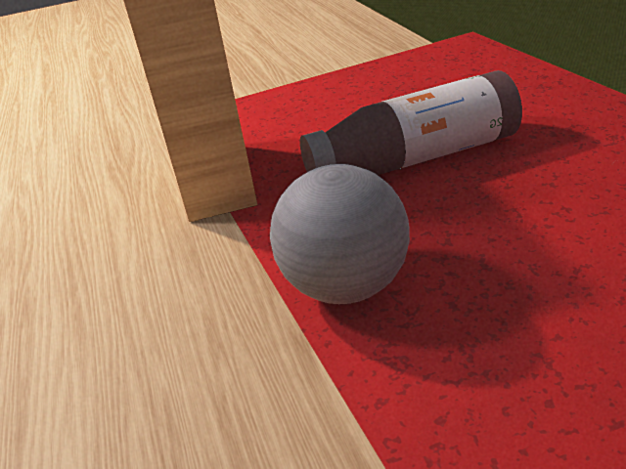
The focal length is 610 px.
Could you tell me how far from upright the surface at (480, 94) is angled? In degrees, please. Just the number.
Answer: 55
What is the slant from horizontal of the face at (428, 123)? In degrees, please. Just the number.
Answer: 59
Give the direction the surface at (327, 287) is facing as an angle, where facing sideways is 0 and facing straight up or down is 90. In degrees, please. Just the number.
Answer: 11
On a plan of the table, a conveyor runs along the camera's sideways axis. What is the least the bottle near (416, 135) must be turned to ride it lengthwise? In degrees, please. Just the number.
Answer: 20
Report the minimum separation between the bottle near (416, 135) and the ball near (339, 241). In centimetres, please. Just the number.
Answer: 5.3
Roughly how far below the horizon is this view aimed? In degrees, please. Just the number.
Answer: 36
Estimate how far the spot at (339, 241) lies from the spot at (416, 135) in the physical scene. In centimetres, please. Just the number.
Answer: 14.0
